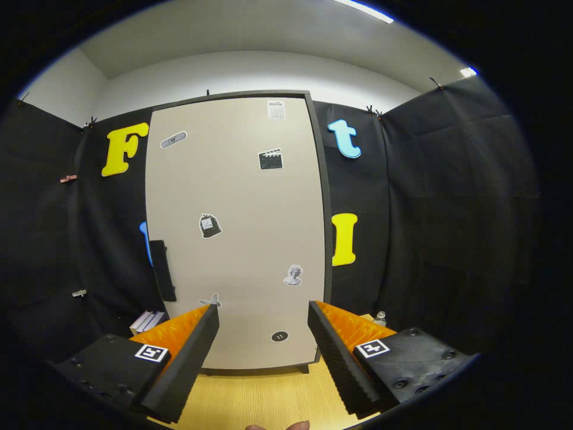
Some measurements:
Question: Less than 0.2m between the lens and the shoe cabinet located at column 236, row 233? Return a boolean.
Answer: false

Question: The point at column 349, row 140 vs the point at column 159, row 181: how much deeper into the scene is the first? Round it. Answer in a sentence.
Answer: Along the depth axis, the point at column 349, row 140 lies beyond the point at column 159, row 181 by 0.56m.

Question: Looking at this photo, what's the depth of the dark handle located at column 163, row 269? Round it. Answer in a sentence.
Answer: The distance from the camera to the dark handle located at column 163, row 269 comes out to 0.34m.

